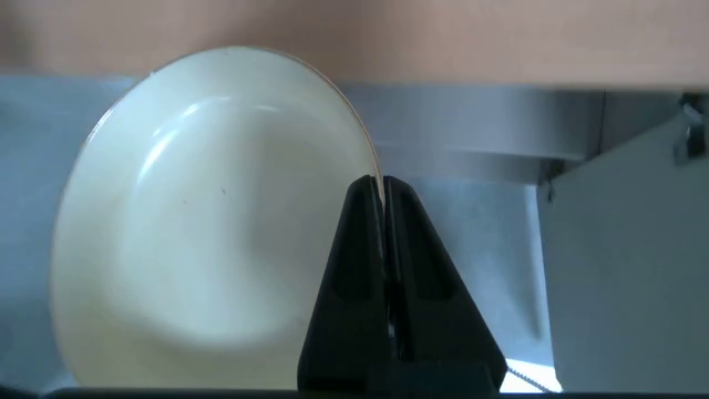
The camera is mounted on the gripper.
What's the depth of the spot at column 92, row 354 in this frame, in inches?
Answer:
5.2 in
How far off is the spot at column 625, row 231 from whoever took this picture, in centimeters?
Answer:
36.9 cm
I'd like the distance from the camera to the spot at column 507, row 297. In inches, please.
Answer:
33.4 in
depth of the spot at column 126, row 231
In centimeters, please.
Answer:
15.8 cm
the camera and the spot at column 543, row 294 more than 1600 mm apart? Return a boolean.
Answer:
False
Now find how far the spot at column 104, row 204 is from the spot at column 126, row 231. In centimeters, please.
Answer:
1.4 cm
